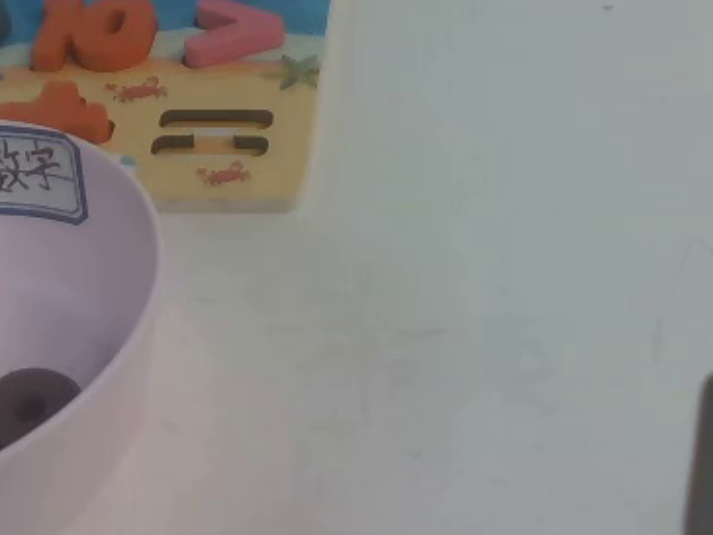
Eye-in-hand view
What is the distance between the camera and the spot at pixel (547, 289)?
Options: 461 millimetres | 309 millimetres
309 millimetres
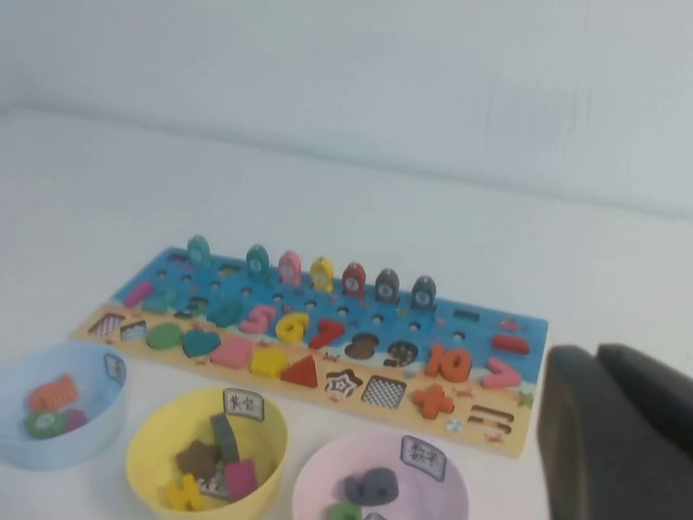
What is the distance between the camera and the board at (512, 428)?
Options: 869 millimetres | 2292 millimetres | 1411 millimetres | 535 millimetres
535 millimetres
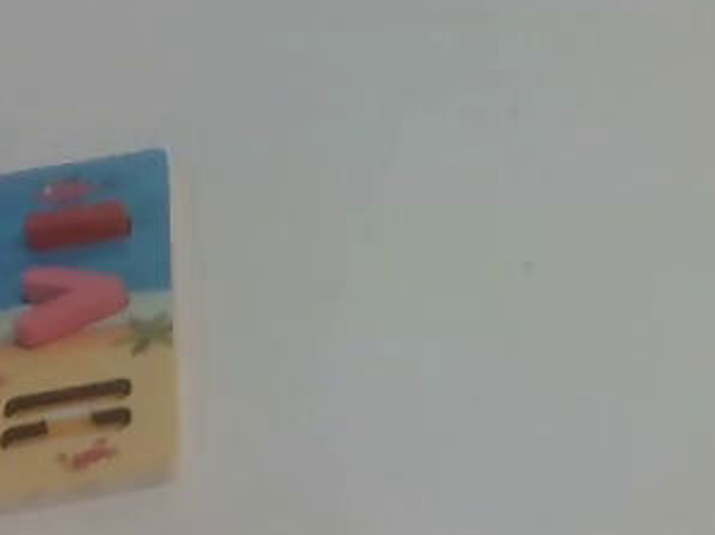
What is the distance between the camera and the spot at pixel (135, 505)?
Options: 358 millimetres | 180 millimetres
358 millimetres
